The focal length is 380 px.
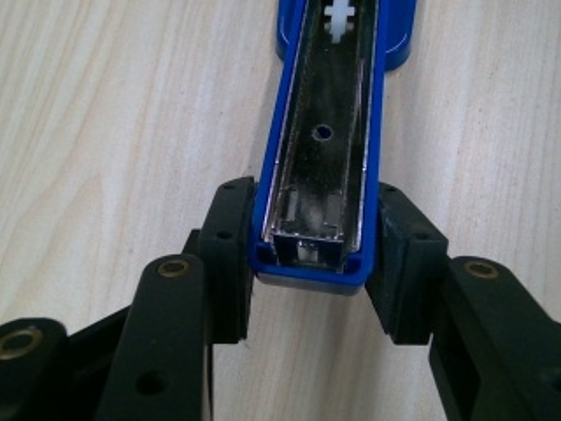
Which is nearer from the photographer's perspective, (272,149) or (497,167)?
(272,149)

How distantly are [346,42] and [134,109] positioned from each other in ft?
0.306

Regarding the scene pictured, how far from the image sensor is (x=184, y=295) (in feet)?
0.210

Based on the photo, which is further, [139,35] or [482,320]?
[139,35]

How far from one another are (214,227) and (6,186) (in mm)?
124

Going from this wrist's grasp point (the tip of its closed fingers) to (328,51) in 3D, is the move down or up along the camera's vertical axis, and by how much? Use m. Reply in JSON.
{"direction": "up", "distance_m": 0.047}

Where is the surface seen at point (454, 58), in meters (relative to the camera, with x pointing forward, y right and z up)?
(0.137, 0.063, 0.055)

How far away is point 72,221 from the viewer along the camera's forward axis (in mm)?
146

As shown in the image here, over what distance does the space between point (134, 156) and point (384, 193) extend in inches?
3.95

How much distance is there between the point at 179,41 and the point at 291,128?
3.62 inches

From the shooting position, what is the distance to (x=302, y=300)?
12.9 centimetres

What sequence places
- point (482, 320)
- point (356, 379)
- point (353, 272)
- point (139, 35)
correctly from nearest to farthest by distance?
point (482, 320) → point (353, 272) → point (356, 379) → point (139, 35)

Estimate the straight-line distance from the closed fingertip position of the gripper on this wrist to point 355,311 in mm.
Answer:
34

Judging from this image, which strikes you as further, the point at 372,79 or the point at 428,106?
the point at 428,106

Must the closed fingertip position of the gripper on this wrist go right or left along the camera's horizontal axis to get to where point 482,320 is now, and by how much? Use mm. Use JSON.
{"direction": "right", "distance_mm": 22}

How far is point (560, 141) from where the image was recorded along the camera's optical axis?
128 millimetres

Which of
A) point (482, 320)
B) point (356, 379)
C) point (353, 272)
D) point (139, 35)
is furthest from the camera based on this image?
point (139, 35)

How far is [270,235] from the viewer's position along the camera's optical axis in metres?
0.084

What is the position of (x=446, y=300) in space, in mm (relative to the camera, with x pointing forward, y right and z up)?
(72, 32, -17)

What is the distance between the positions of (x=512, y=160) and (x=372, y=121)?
0.069m

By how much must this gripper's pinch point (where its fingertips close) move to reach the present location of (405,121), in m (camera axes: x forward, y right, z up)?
(0.023, 0.035, 0.038)

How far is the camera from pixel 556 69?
132 millimetres

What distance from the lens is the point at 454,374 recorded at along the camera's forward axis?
6.9cm

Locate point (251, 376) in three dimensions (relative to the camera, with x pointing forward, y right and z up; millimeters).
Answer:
(127, -10, -56)

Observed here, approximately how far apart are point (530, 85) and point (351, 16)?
0.076 metres

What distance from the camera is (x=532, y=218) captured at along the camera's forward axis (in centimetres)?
12.4

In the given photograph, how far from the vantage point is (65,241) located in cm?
14.5
